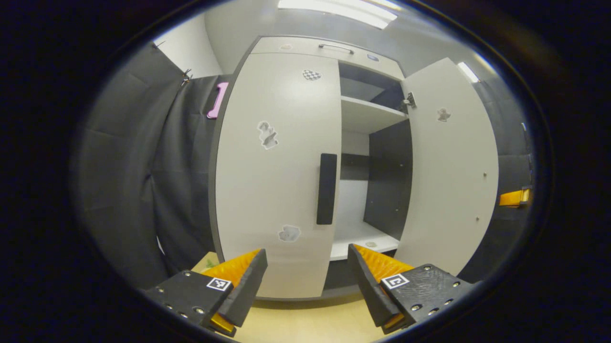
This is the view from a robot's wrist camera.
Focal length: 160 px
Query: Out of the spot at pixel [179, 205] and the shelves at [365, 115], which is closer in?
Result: The shelves at [365, 115]
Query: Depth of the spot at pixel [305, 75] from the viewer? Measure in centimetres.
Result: 29.4 cm
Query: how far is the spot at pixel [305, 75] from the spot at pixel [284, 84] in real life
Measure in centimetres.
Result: 6.1 cm
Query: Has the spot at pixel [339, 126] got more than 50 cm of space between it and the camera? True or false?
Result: False
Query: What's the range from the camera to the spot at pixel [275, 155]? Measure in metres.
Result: 0.289 m
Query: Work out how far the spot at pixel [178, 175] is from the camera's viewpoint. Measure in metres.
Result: 0.632 m
